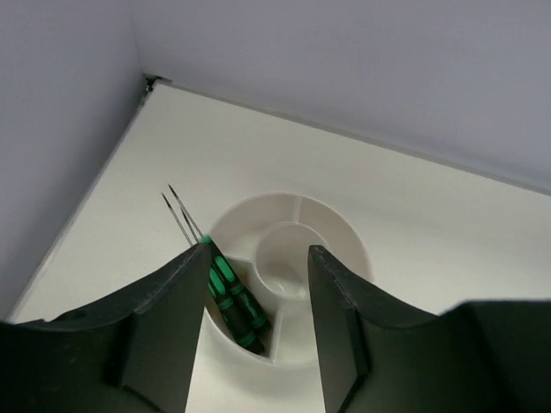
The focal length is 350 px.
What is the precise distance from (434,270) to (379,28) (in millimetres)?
282

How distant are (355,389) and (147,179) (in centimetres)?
38.8

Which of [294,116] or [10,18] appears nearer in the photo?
[10,18]

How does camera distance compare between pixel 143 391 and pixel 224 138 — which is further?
pixel 224 138

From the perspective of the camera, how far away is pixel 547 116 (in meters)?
0.421

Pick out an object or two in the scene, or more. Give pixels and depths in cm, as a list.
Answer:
- white cup [345, 228]: 30.8 cm

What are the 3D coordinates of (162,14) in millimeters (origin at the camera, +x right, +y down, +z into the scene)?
(-142, -241, 430)

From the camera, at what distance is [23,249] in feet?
1.159

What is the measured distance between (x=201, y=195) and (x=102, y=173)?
0.397 feet

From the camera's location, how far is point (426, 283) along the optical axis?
397 mm

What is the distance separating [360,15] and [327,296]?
0.366 m

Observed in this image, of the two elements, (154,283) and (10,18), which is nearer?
(154,283)

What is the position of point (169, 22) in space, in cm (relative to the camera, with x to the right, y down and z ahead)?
(-13.4, -23.3, 43.6)

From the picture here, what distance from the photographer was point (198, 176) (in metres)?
0.425

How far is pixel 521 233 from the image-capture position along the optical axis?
1.486ft

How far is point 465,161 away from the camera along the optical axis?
1.666 ft

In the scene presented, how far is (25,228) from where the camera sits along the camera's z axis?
356 millimetres

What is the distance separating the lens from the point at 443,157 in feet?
1.660
